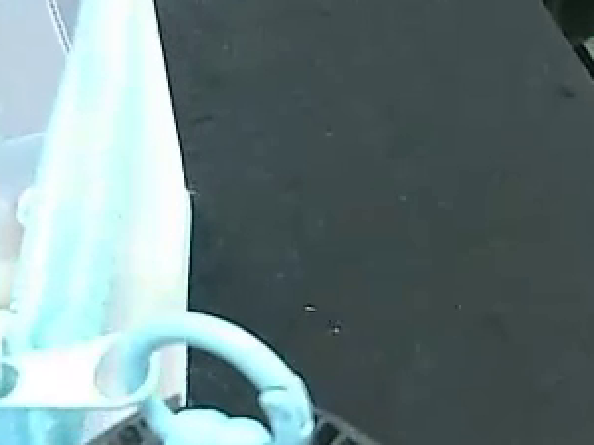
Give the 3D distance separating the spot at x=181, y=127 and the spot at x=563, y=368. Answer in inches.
About 7.7 in
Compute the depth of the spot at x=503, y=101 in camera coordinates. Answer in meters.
About 0.435 m
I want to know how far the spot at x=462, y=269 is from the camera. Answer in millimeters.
About 391 mm
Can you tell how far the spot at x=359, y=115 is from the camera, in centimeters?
About 40.1 cm
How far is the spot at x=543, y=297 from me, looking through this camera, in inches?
About 15.8 in
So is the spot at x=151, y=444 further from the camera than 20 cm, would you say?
No
